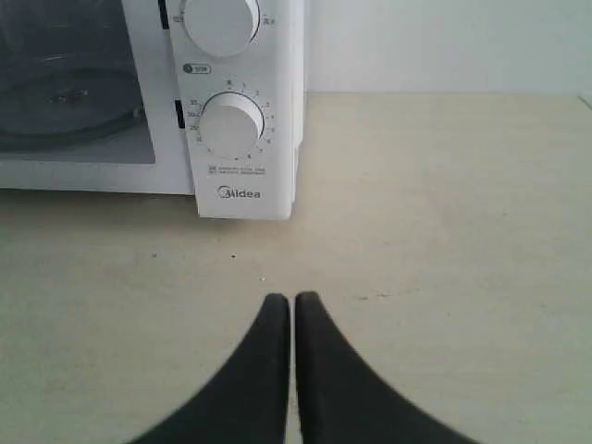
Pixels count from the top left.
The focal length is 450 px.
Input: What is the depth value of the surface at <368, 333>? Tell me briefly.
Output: Somewhere near 0.314 metres.
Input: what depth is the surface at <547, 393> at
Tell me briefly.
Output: About 0.279 metres.
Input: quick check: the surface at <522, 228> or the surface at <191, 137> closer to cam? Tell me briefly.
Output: The closer one is the surface at <191, 137>.
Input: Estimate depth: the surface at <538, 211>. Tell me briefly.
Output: 0.424 metres.
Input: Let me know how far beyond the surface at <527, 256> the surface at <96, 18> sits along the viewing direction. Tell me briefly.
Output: It's 0.174 metres deeper.
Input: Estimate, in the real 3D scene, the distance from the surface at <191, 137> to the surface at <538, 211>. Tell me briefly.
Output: About 0.319 metres.
